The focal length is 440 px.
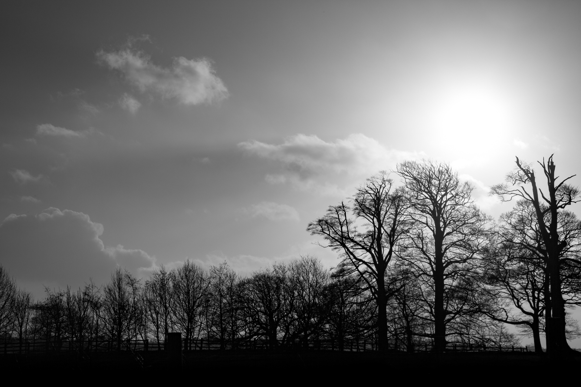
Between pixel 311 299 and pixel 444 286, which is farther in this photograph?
pixel 311 299

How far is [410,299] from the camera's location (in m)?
28.0

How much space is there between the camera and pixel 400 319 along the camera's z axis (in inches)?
1129

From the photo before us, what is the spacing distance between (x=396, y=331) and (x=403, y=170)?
34.7ft

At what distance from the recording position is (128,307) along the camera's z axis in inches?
2019

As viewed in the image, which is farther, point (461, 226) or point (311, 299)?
point (311, 299)

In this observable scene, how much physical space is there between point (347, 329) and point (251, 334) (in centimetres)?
2272

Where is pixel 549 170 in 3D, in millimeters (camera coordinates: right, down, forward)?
(14911, -1333, 25078)

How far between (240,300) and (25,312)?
3832 cm

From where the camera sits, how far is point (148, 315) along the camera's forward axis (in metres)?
57.4

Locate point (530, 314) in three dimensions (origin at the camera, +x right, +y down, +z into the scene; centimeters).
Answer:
(1876, 946, 3406)

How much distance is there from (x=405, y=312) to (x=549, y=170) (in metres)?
12.4

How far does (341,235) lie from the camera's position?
2980 centimetres

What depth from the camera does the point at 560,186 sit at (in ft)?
83.7

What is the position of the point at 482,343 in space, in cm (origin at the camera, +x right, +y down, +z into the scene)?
(1168, 909, 2644)

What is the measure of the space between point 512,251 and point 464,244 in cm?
270

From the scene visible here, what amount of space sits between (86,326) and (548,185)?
47.1 m

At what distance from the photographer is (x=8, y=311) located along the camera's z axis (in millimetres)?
52219

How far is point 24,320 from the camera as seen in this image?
6588 centimetres

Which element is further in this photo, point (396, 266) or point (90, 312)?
point (90, 312)

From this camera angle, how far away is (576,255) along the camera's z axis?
92.1 ft
